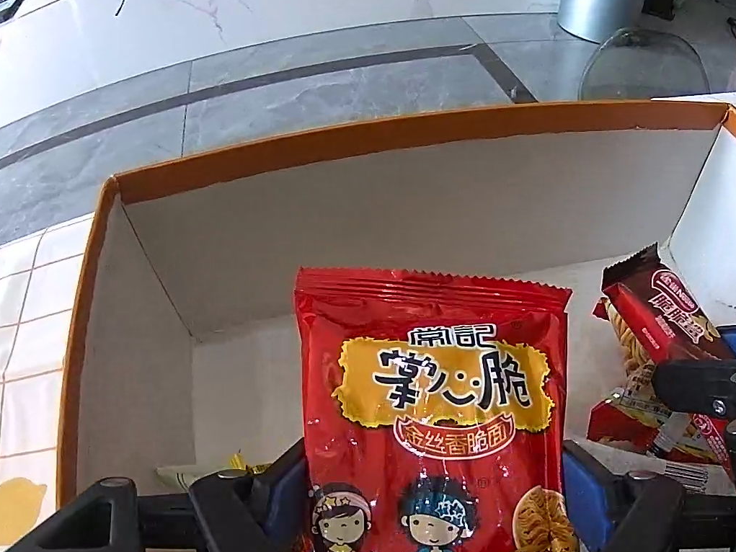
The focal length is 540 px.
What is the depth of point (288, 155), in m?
0.193
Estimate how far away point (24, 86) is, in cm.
103.4
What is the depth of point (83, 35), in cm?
102.1
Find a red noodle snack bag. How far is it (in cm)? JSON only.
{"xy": [434, 380], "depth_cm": 14.0}
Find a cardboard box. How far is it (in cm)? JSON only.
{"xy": [182, 367], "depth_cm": 23.8}
